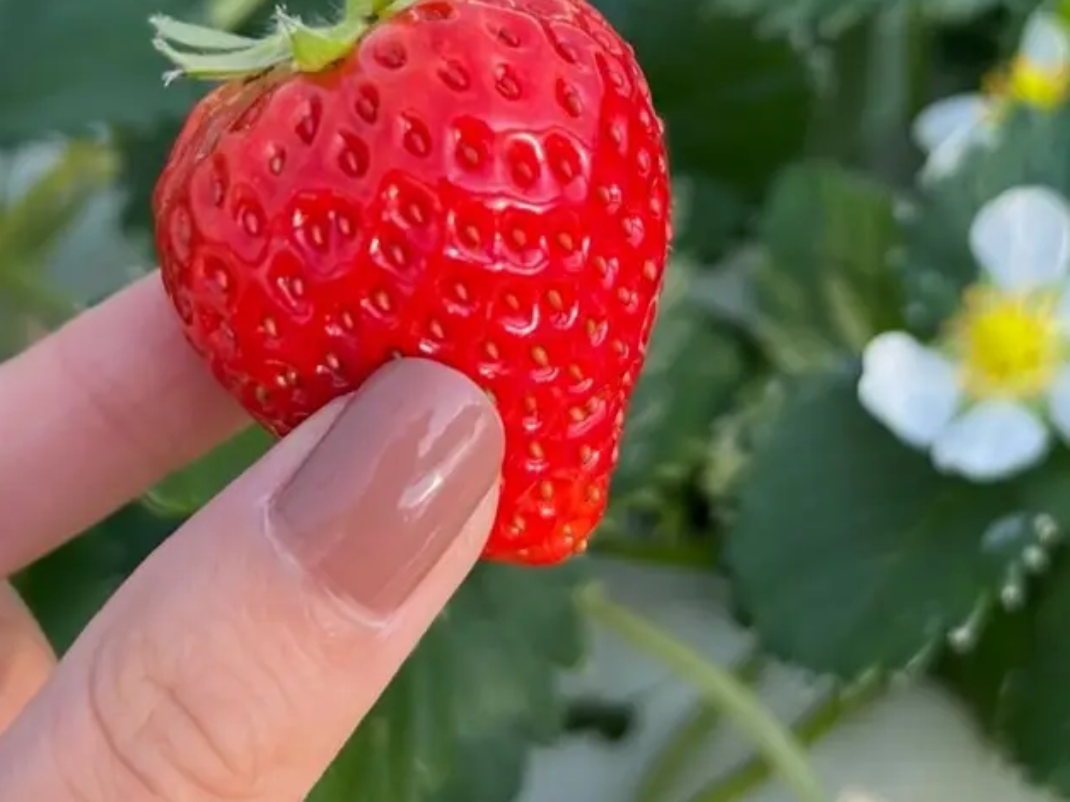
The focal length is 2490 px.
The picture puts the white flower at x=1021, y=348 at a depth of 23 cm.
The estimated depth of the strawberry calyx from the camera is 18 cm.
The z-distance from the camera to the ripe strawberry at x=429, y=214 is 17 cm.
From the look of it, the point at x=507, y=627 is 22 cm from the camera.
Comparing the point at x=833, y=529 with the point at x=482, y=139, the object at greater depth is the point at x=833, y=529.
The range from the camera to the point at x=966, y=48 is 30 cm.
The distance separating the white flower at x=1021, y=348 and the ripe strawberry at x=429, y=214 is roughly 8 cm.
